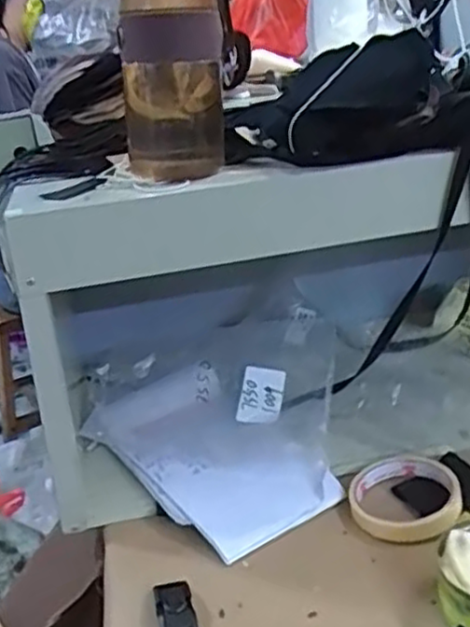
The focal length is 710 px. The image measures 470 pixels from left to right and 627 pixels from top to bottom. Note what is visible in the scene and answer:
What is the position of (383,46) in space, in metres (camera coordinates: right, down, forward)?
(0.128, -0.229, 0.600)

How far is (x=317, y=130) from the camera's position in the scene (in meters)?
0.57

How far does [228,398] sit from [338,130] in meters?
0.29

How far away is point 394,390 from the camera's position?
0.67 meters

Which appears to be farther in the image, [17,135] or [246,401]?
[17,135]

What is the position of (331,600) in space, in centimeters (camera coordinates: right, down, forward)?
(6.8, 20.3, 52.0)

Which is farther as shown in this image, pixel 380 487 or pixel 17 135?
pixel 17 135

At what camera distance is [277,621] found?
0.50 metres

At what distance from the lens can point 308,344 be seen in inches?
29.50

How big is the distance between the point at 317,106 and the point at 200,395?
30.3cm

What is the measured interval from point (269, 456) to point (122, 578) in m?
0.17

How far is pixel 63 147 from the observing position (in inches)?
27.32

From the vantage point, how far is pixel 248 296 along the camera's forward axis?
842 mm

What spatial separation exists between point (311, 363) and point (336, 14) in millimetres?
784

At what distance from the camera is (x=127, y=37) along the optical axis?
1.789 feet

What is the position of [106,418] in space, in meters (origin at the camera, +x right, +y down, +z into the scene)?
(-0.123, 0.100, 0.690)

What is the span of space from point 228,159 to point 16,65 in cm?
126.0

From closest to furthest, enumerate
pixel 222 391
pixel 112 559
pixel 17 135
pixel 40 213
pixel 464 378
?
1. pixel 40 213
2. pixel 112 559
3. pixel 464 378
4. pixel 222 391
5. pixel 17 135

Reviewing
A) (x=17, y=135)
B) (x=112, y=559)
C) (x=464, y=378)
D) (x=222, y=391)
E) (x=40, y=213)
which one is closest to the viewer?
(x=40, y=213)

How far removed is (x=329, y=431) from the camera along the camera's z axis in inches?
26.53

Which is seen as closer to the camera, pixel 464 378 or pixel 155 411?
pixel 464 378

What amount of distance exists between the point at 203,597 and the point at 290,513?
0.10 meters

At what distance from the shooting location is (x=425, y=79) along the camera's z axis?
0.55 metres
